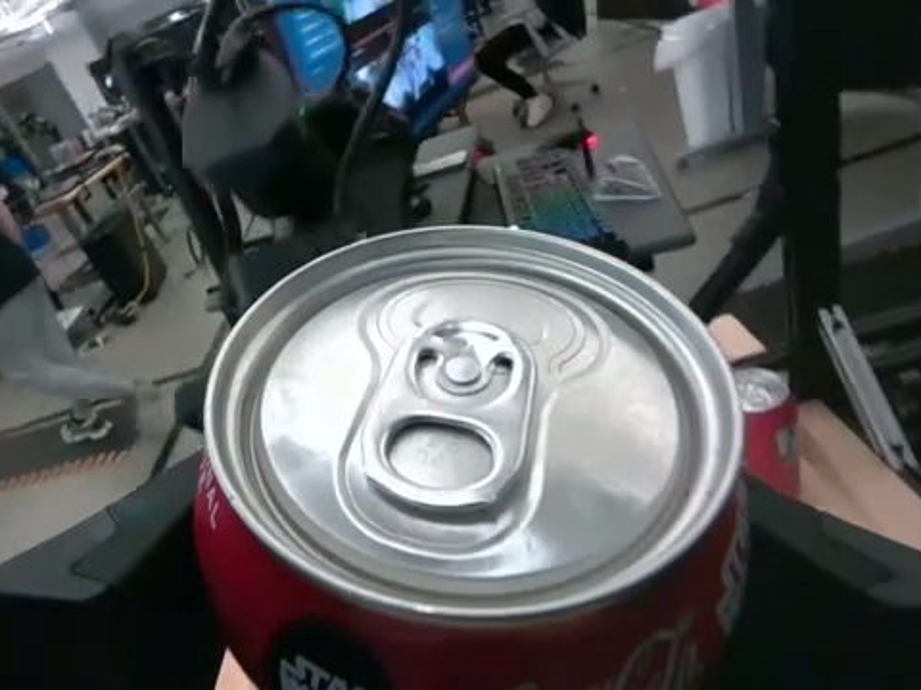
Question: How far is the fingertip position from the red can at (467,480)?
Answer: 4.9 cm

